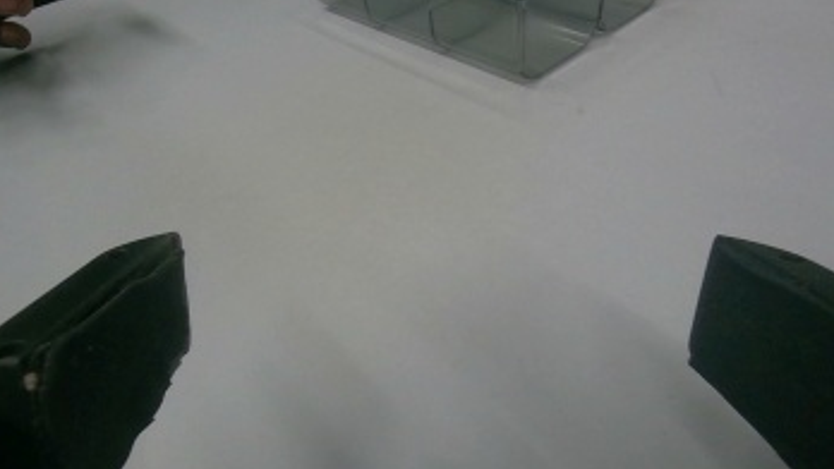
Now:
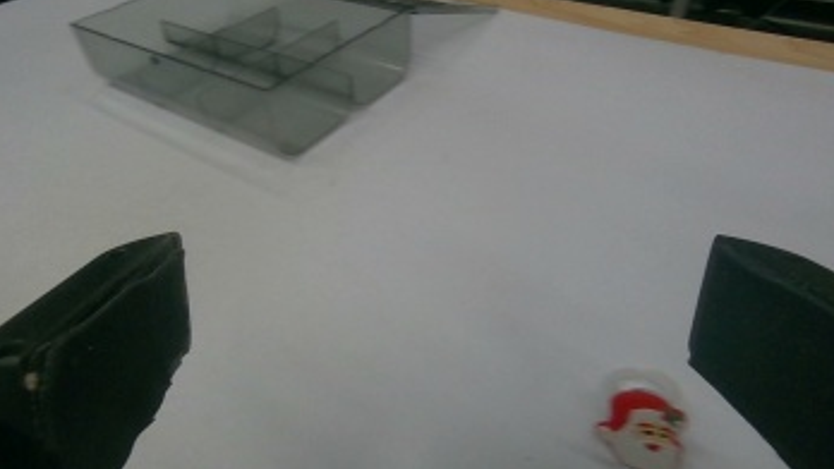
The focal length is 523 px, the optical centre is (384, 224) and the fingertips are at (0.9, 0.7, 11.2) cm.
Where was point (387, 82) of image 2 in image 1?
[636, 7]
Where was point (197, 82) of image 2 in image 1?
out of view
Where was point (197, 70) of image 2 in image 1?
out of view
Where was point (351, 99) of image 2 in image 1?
[596, 23]
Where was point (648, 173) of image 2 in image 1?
out of view
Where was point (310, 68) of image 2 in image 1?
out of view
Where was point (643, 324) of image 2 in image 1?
out of view
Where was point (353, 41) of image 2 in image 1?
out of view
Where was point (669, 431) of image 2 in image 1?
out of view
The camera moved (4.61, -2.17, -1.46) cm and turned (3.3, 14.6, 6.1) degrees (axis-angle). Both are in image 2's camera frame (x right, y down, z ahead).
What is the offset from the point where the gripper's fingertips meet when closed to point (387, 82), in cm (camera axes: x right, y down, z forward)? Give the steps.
Same point in image 1: (636, 7)
Lens distortion: small
Corrected for the turn = (636, 7) rotated by (-3.3, -14.6, -6.1) degrees = (464, 40)
Shift in x = 464 − 387 = 77 px
Pixels from centre = 464 − 384 = 80 px
Depth = (focal length × move right − pixels from centre × move ahead) ÷ shift = (523 × 4.61 − 80 × (-1.46)) ÷ 77 = (2411.03 − (-116.8)) ÷ 77 = 2527.83 ÷ 77 = 32.8 cm
Right of the camera = (x − centre x) × depth ÷ focal length = (387 − 384) × 32.8 ÷ 523 = 0.2 cm
Down from the camera = (y − centre y) × depth ÷ focal length = (82 − 224) × 32.8 ÷ 523 = -8.9 cm
Offset = (right, down, depth) − fingertips = (0.2, -8.9, 32.8) − (0.9, 0.7, 11.2) = (-0.7, -9.6, 21.6) cm
Is that point where the fingertips would close? no
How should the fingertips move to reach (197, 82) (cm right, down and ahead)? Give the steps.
Same point in image 1: out of view, so can't triangulate
Depth by eye ≈ 27.7 cm
Right of the camera = (x − centre x) × depth ÷ focal length = (197 − 384) × 27.7 ÷ 523 = -9.9 cm
Down from the camera = (y − centre y) × depth ÷ focal length = (82 − 224) × 27.7 ÷ 523 = -7.5 cm
Offset = (right, down, depth) − fingertips = (-9.9, -7.5, 27.7) − (0.9, 0.7, 11.2) = (-10.8, -8.2, 16.5) cm
Is that point where the fingertips would close? no
